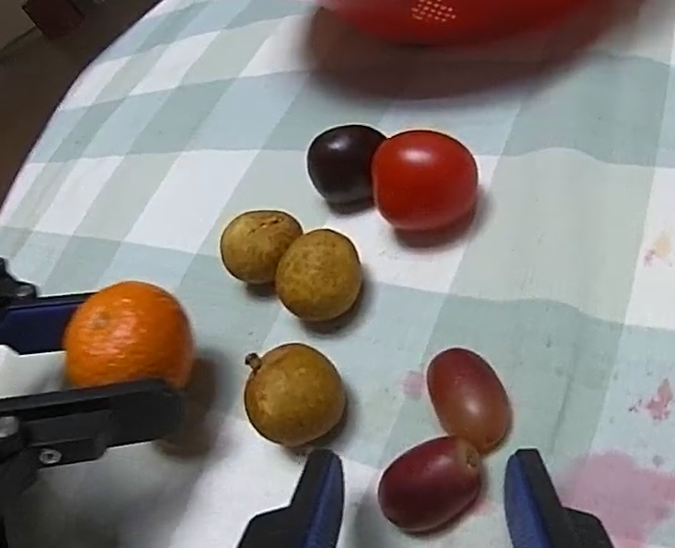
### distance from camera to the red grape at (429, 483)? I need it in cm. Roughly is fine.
12 centimetres.

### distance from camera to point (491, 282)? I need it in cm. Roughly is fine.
16 centimetres.

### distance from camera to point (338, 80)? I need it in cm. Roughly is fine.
25 centimetres.

